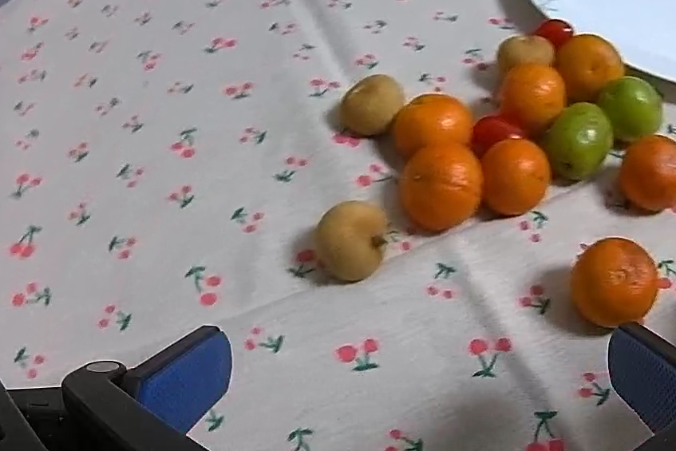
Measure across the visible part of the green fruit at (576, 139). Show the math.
Physical size ~ 2.7 cm
Endpoints: (556, 119), (601, 164)
Apparent size = sqrt((601 - 556)**2 + (164 - 119)**2) = 64 px
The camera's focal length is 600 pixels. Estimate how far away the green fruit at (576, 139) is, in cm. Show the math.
Depth = focal length * physical size / apparent size = 600 * 2.7 / 64 = 25.3 cm
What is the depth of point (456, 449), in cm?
17.5
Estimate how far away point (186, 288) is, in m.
0.210
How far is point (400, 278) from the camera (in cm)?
21.6
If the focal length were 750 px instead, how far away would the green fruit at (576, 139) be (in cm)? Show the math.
Depth = focal length * physical size / apparent size = 750 * 2.7 / 64 = 31.6 cm
